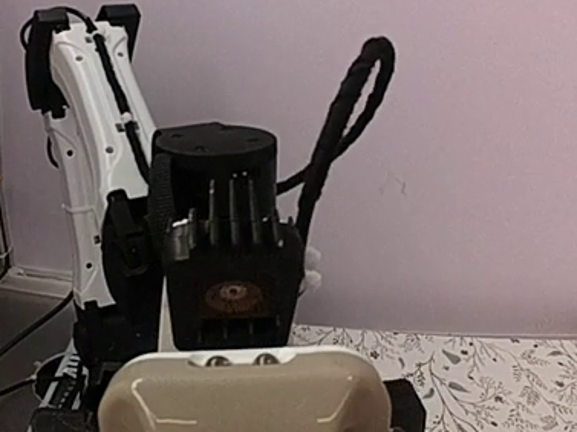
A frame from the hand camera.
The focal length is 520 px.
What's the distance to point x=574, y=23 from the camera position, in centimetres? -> approximately 59.4 centimetres
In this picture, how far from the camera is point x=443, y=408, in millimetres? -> approximately 615 millimetres
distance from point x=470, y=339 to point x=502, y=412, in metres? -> approximately 0.150 metres
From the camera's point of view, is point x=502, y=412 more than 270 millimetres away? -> yes
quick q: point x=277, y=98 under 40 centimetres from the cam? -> no
